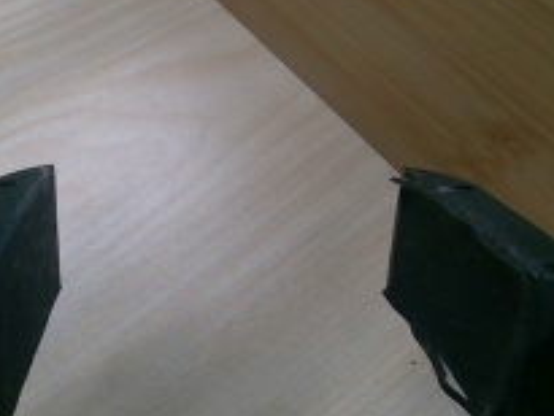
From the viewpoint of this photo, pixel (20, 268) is 7.7 cm away.
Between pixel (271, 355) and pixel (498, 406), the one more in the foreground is pixel (498, 406).
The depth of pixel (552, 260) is 7.7 cm.
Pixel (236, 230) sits 14.3 cm from the camera.
